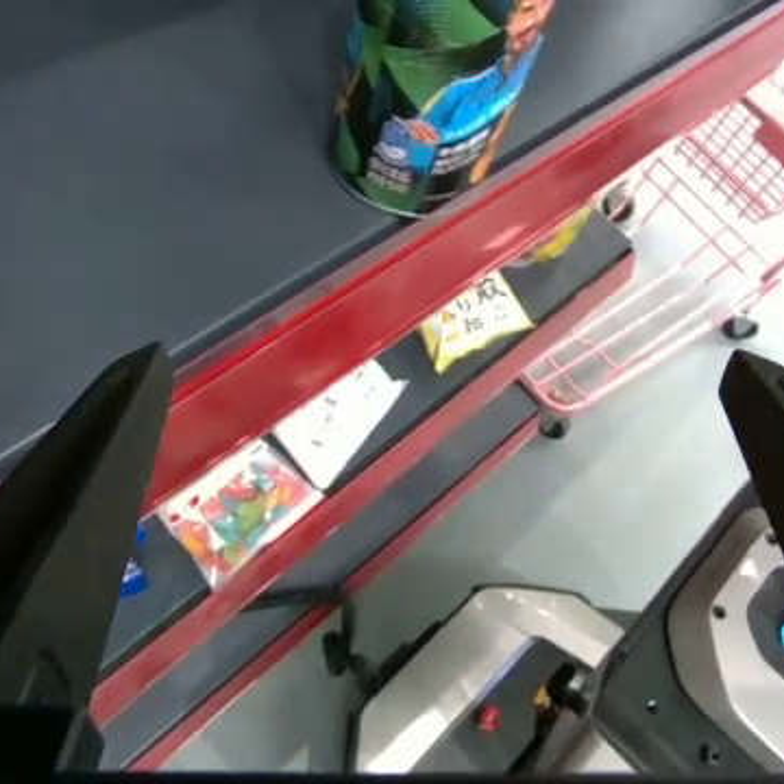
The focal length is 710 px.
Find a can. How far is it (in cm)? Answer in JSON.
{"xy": [438, 53], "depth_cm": 22.7}
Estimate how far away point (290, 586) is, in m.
1.012
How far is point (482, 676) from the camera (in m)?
0.958
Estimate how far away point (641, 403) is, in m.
1.499
